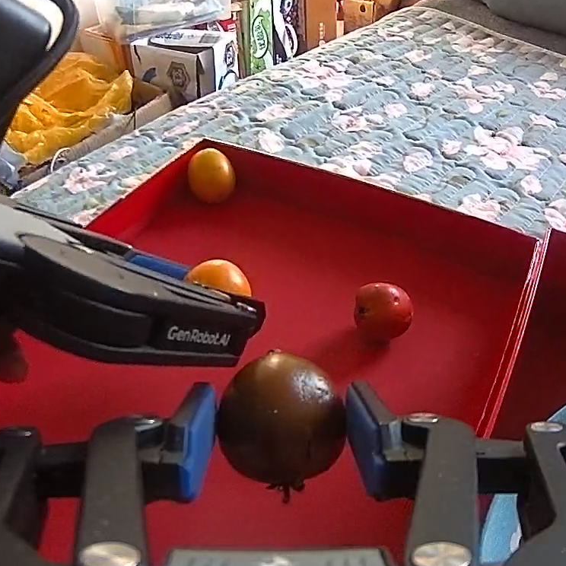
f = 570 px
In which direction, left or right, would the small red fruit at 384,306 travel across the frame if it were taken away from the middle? right
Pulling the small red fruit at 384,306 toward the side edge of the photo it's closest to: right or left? right
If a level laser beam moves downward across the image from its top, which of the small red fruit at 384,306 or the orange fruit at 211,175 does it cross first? the orange fruit
